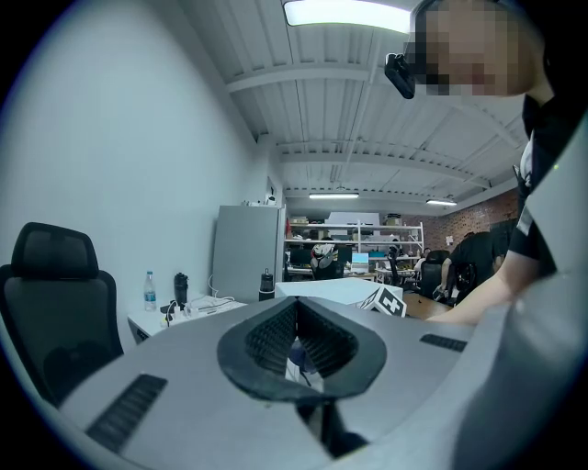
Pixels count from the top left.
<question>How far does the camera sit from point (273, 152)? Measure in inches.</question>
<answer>79.0 in from the camera.</answer>
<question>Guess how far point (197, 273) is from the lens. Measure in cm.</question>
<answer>It's about 91.2 cm away.</answer>
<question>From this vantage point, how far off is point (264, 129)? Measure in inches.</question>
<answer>It's 71.8 in away.</answer>
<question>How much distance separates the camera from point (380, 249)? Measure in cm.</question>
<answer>Approximately 363.8 cm.</answer>
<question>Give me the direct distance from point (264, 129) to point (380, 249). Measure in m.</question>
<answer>4.064 m or so.</answer>
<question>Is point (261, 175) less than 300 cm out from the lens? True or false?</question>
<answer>true</answer>
